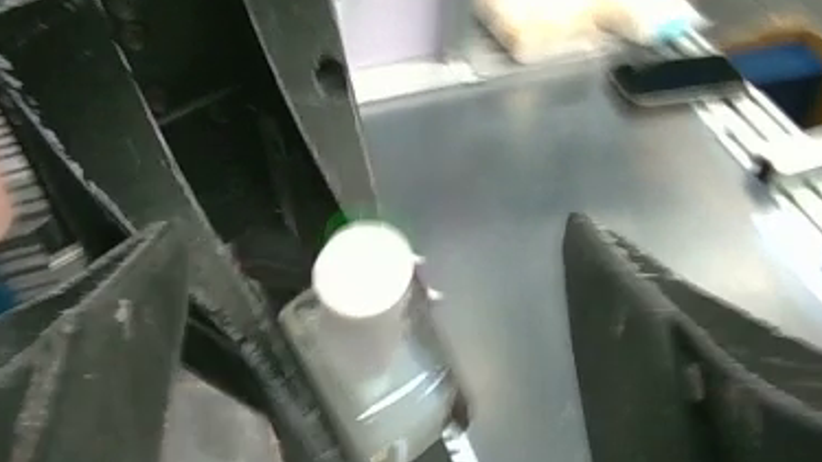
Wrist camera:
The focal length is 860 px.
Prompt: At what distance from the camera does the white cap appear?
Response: approx. 5.6in

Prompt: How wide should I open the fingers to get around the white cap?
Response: approx. 0.7in

